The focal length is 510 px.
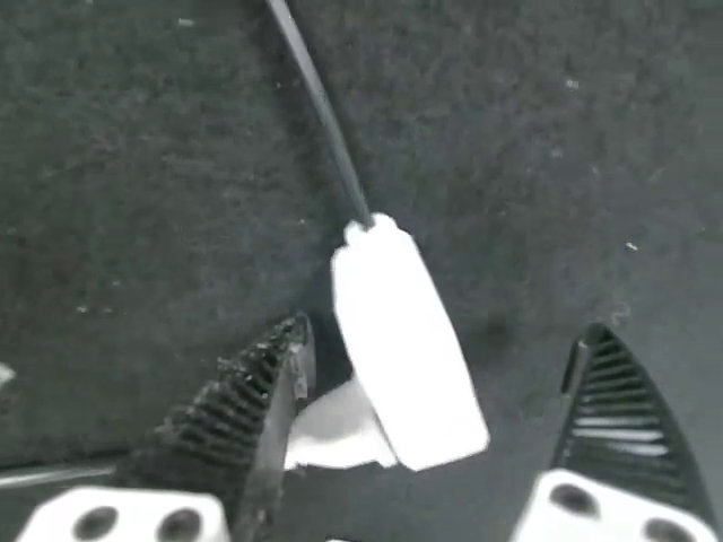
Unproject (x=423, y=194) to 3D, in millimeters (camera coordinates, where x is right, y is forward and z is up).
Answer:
(15, 115, 15)

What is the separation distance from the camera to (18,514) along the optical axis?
145mm

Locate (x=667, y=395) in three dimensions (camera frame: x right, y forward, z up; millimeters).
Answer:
(98, 161, -42)

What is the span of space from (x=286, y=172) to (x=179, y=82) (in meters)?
0.026

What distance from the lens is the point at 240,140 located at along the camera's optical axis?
10.3cm

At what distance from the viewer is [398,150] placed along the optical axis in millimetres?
109

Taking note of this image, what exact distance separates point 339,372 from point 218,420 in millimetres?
49

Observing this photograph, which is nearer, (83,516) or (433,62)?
(83,516)

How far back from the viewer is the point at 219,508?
0.073 m

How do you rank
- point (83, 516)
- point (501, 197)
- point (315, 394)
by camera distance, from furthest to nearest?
point (315, 394) → point (501, 197) → point (83, 516)

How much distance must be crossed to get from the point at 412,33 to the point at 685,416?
152 mm

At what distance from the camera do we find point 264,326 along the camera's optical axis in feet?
0.415

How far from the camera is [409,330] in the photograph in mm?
106

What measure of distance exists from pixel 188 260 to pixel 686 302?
0.433ft

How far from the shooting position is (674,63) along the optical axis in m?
0.108

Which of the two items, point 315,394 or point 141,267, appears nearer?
point 141,267

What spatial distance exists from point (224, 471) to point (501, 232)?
80mm

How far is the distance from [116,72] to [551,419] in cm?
14.8

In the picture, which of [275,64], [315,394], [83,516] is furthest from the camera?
[315,394]

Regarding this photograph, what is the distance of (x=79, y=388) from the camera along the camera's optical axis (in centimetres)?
12.7

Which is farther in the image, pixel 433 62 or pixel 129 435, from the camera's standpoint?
pixel 129 435

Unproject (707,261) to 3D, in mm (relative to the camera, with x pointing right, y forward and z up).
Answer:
(93, 136, 0)

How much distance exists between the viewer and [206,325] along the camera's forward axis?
124mm
